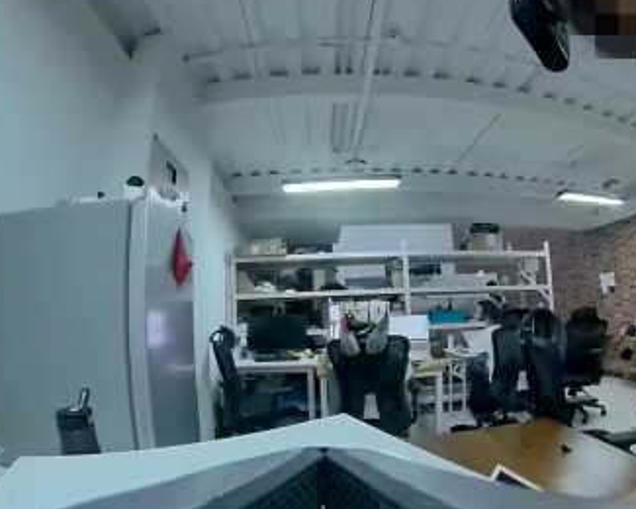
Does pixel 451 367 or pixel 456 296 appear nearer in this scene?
pixel 451 367

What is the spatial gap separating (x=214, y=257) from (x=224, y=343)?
1.088 metres

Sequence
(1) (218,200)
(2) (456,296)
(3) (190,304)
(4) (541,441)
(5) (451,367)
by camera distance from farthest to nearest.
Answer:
(2) (456,296) > (1) (218,200) > (5) (451,367) > (3) (190,304) > (4) (541,441)

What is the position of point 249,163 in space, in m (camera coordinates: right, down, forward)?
(-0.774, -1.052, 3.348)

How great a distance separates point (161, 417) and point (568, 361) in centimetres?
377.6

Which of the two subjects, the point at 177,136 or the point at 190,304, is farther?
the point at 177,136

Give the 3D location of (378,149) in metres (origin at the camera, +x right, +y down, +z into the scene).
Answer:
(0.649, -1.147, 3.171)

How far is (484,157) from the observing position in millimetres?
3157

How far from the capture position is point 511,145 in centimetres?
286.5

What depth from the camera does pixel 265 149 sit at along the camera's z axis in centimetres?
310.8

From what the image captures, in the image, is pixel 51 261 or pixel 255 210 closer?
pixel 51 261

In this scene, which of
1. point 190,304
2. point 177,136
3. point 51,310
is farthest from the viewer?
point 177,136

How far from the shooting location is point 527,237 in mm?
3884

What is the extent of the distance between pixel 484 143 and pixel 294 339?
287.5 cm

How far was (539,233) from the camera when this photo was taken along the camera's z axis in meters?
3.908

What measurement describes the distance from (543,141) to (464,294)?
196.5 cm

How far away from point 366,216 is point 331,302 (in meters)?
1.278

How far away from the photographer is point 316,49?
187.4 centimetres

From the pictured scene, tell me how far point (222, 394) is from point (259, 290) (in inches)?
52.66

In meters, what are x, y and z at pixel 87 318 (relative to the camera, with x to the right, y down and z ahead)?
(-0.583, 0.140, 0.623)

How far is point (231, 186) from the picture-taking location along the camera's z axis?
358.0 centimetres

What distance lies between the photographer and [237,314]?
10.804 ft

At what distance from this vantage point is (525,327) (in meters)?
1.146
